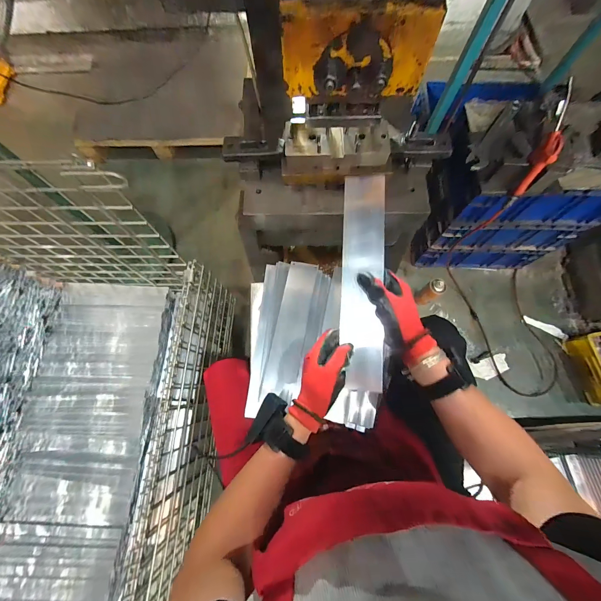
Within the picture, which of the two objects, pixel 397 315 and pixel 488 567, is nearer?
pixel 488 567

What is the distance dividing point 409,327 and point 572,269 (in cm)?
135.5

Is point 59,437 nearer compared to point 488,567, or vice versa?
point 488,567

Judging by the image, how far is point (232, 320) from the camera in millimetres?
1025

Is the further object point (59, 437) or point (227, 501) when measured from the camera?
point (59, 437)

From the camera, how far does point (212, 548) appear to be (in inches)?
12.20

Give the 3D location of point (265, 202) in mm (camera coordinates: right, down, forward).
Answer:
(-69, -196, 569)

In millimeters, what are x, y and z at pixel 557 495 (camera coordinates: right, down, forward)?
(251, 190, 278)

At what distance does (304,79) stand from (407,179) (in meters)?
0.294

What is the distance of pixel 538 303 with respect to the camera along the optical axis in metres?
1.222

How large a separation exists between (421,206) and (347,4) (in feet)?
1.149

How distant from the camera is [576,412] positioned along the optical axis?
1.050 meters

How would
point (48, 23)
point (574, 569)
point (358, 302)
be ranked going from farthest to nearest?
point (48, 23), point (358, 302), point (574, 569)

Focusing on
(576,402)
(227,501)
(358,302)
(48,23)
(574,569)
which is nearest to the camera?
(574,569)

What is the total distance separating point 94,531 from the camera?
3.072ft

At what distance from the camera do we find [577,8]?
1.732 metres

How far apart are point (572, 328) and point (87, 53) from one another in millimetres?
2770

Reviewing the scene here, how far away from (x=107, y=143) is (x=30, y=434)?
3.942 ft

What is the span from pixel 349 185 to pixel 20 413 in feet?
3.345

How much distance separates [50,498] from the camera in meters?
0.861

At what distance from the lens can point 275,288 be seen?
2.088 feet

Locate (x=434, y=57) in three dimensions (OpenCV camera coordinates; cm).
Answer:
(69.2, -125.6, 147.6)

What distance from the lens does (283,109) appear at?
601mm
